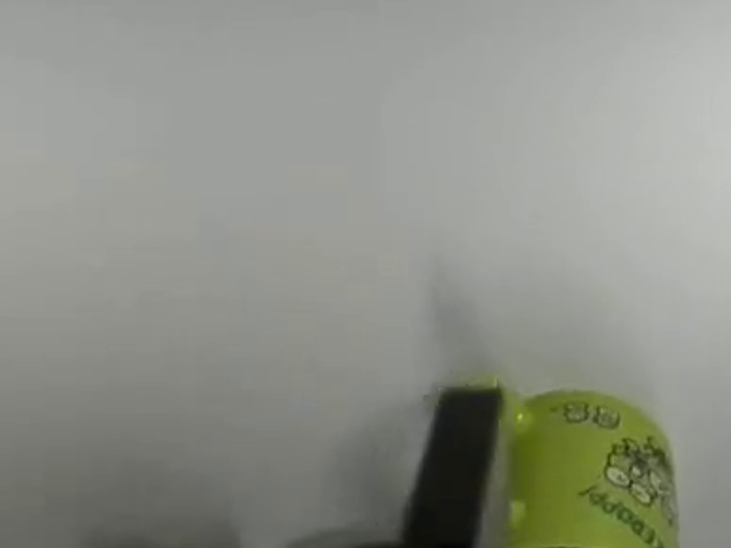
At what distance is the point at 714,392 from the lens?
0.559 m

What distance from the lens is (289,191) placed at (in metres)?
0.542

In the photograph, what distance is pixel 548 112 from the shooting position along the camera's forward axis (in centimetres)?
50.7

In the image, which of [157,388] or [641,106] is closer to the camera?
[641,106]

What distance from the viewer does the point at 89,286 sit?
0.579m

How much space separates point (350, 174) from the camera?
0.533 metres

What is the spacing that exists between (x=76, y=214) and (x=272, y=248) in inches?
2.96

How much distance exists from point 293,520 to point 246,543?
1.02 inches

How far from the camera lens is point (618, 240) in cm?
53.0

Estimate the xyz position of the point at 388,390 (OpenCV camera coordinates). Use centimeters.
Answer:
(1.0, 4.8, 58.3)

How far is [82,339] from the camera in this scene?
0.593 m

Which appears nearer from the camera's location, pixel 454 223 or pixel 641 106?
pixel 641 106

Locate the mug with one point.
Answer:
[605,496]

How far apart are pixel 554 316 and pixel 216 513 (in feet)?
0.597

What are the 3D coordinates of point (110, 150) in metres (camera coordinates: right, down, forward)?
(-0.093, -0.046, 0.546)

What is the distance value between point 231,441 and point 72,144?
0.144 metres

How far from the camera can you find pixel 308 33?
1.663 ft

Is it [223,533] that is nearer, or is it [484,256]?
[484,256]
